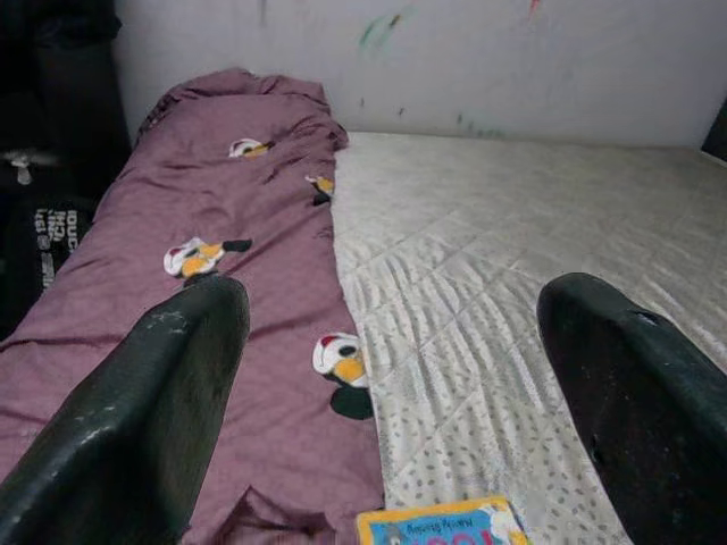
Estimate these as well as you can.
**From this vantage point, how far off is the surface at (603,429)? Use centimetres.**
around 8 cm

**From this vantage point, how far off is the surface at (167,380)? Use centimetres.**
around 6 cm

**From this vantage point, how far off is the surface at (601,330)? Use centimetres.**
around 8 cm

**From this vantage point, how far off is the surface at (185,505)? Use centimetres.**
around 7 cm

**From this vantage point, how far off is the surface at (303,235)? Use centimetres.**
around 78 cm

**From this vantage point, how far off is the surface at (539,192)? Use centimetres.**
around 108 cm

